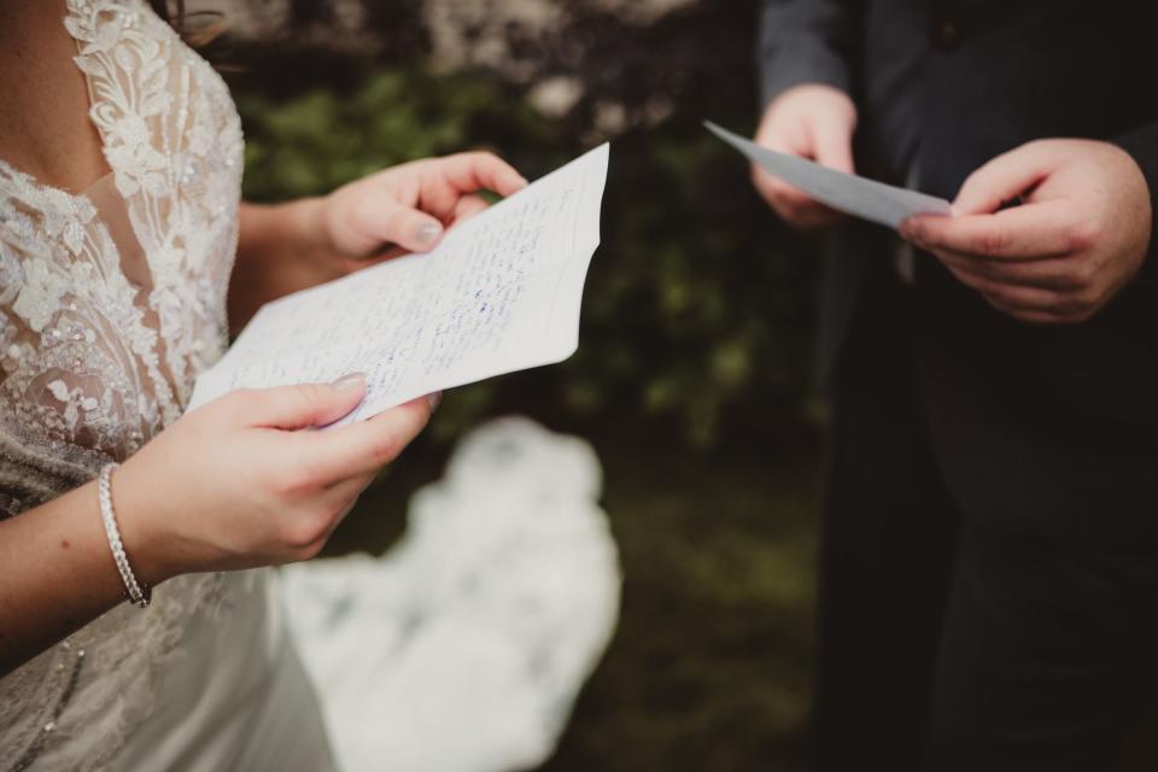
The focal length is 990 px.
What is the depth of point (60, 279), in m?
0.42
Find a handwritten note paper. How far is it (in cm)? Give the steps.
Location: (439, 304)
Edge pixels: (189, 405), (598, 235)
Apparent span = √((598 − 189)² + (405 − 235)²) = 443 px
Real span ≈ 19.8 cm
Distance from the camera = focal length × real span ÷ apparent span = 990 × 19.8 ÷ 443 = 44.2 cm
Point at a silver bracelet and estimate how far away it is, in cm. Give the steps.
Location: (116, 543)
Edge pixels: (101, 468), (138, 607)
Apparent span = √((138 − 101)² + (607 − 468)²) = 144 px
Real span ≈ 5.8 cm
Distance from the camera = focal length × real span ÷ apparent span = 990 × 5.8 ÷ 144 = 39.9 cm
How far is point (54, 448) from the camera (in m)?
0.42
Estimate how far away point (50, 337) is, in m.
0.42
